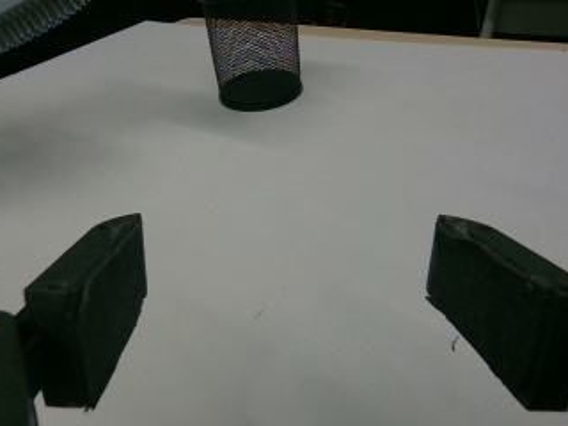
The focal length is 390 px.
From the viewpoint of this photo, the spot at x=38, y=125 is 38 centimetres away.
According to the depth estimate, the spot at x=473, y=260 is 8 centimetres from the camera.
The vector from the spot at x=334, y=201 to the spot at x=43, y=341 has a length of 20 centimetres.
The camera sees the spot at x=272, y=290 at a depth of 20 centimetres.
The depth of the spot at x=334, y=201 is 25 centimetres.
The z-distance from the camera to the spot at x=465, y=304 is 9 centimetres.
